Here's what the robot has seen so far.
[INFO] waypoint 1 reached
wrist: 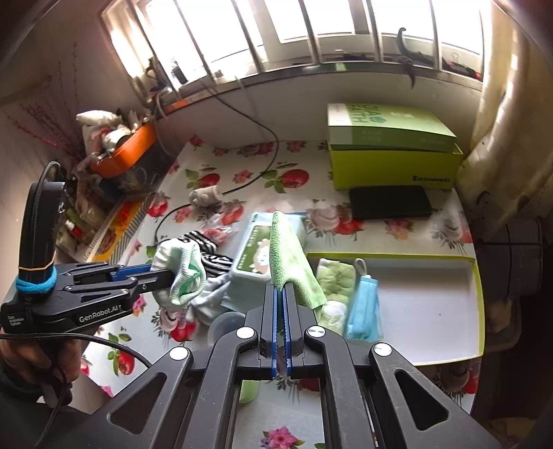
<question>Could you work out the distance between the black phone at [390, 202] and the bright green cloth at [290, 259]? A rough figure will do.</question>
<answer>Estimated: 12 in.</answer>
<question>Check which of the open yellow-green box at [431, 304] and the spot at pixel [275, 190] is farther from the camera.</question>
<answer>Probably the spot at pixel [275, 190].</answer>
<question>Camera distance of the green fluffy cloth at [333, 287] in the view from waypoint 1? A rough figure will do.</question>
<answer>The green fluffy cloth at [333, 287] in the view from waypoint 1 sits about 11 in away.</answer>
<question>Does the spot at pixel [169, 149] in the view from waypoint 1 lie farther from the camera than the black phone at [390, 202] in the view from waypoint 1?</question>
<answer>yes</answer>
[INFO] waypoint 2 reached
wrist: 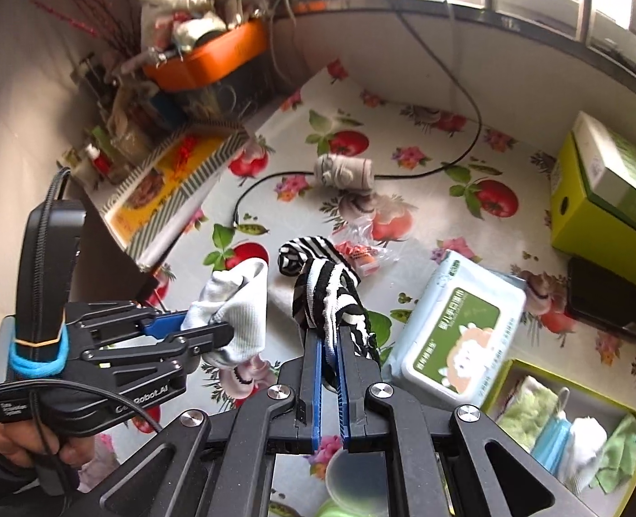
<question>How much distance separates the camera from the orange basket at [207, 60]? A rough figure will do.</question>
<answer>It's 15 in away.</answer>
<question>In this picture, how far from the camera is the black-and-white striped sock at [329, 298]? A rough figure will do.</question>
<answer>It's about 5 in away.</answer>
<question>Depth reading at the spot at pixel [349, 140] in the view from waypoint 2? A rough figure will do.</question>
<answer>Approximately 17 in.</answer>
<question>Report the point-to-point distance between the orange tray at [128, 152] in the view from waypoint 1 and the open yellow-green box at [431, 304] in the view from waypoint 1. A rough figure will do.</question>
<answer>About 32 in.</answer>
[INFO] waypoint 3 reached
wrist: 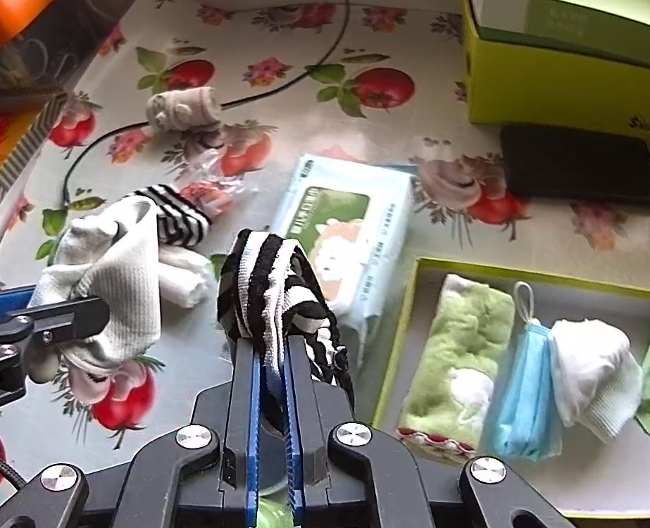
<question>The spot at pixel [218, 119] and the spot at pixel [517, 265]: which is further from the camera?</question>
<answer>The farther one is the spot at pixel [218, 119].</answer>
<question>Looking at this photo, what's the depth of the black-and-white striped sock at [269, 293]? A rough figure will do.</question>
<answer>Looks like 5 in.</answer>
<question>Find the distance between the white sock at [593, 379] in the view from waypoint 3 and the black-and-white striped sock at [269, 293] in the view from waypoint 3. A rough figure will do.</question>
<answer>Approximately 8 in.</answer>
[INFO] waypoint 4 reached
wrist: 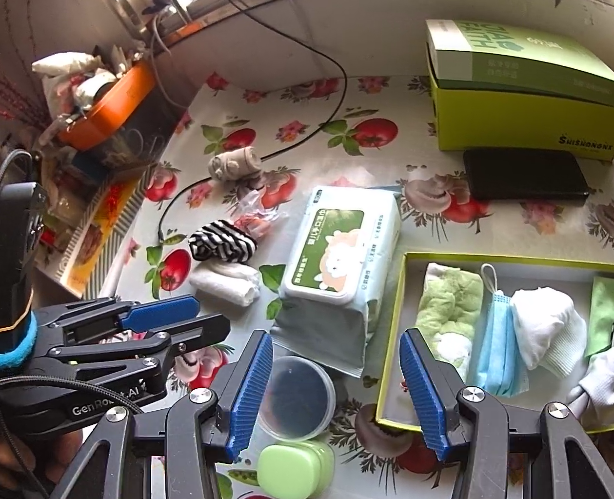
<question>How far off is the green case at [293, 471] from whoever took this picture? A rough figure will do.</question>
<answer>7 in, roughly.</answer>
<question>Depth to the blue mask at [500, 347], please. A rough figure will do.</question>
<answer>Roughly 7 in from the viewpoint.</answer>
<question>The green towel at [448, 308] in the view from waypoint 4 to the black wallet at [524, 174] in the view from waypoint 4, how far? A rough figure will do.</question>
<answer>I'd say 8 in.</answer>
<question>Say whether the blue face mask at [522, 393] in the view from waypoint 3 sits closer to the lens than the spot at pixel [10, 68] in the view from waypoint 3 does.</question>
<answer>yes</answer>
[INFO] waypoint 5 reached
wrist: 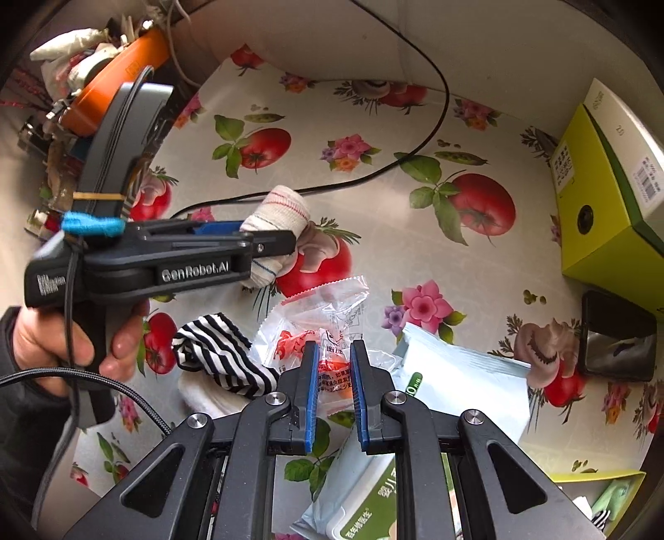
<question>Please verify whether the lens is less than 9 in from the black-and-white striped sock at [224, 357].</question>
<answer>yes</answer>
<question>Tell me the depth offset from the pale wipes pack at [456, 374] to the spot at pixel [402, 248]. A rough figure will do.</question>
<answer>It's 3 in deeper.</answer>
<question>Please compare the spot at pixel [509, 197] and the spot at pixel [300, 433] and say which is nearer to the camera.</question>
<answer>Should be the spot at pixel [300, 433].</answer>
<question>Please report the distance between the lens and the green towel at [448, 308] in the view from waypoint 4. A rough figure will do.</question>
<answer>I'd estimate 9 in.</answer>
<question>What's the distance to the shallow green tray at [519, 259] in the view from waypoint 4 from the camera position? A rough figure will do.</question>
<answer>Roughly 9 in from the viewpoint.</answer>
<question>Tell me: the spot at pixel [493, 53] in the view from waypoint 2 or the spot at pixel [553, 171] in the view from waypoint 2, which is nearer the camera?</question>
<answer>The spot at pixel [493, 53] in the view from waypoint 2 is closer.</answer>
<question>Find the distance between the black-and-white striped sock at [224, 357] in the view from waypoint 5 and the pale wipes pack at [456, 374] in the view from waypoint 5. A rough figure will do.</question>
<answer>That's roughly 6 in.</answer>
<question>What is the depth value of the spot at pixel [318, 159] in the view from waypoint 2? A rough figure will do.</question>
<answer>14 in, roughly.</answer>
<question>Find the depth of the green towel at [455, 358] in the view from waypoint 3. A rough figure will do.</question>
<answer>Its depth is about 10 in.</answer>
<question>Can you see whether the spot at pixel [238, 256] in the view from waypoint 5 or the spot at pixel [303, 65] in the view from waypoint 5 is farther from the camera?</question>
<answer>The spot at pixel [303, 65] in the view from waypoint 5 sits farther back.</answer>
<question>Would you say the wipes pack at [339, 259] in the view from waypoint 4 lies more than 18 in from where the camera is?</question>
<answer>no</answer>
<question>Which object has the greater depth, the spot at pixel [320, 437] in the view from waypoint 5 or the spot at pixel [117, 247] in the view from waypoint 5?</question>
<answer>Looks like the spot at pixel [320, 437] in the view from waypoint 5.</answer>
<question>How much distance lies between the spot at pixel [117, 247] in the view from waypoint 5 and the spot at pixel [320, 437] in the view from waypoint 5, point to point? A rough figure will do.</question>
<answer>Estimated: 7 in.</answer>
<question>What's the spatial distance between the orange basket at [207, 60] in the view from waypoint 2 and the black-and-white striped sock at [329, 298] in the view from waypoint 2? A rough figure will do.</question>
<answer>I get 19 in.</answer>
